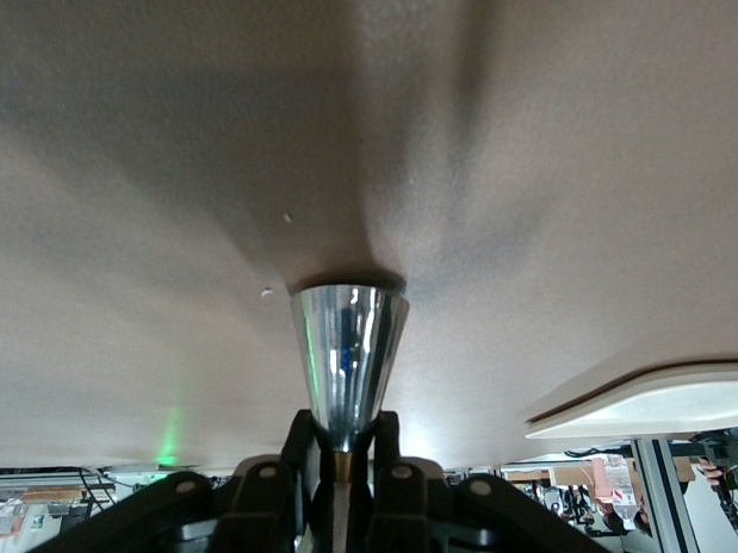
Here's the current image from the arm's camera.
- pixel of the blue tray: not found
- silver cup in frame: 1
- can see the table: 1
